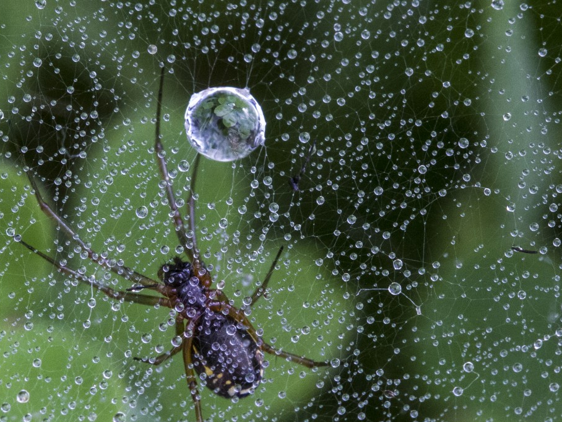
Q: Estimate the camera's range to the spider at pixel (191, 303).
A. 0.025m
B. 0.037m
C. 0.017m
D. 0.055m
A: B. 0.037m
